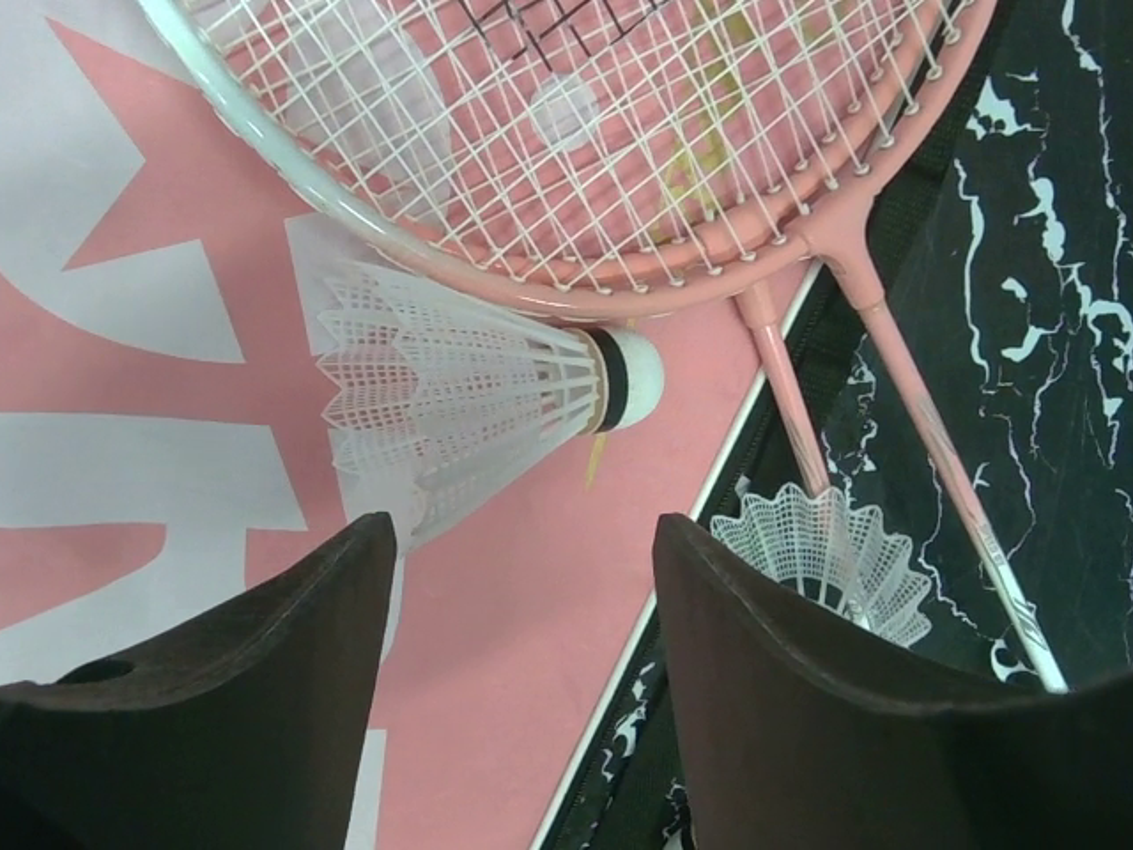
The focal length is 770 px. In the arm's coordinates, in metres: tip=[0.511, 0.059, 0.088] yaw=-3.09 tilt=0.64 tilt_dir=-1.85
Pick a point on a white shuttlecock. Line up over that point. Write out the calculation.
White shuttlecock: at (818, 544)
Going straight down, the gripper lands at: (490, 482)
Gap right in the picture ≈ 0.105 m
Gap up in the picture ≈ -0.034 m
Picture right, in the arm's axes = (cos(yaw), sin(yaw)) = (cos(-3.09), sin(-3.09)) = (-0.999, -0.052)
Picture up, in the arm's axes = (-sin(yaw), cos(yaw)) = (0.052, -0.999)
Move = gap right · picture right + gap up · picture up = 0.105 · (-0.999, -0.052) + (-0.034) · (0.052, -0.999) = (-0.107, 0.029) m
New position = tip + move = (0.511, 0.059) + (-0.107, 0.029) = (0.404, 0.088) m
Distance to move = √((-0.107)² + 0.029²) = 0.111 m
Lined up to begin with (within 0.02 m)? 0.111 ≥ 0.02, so no
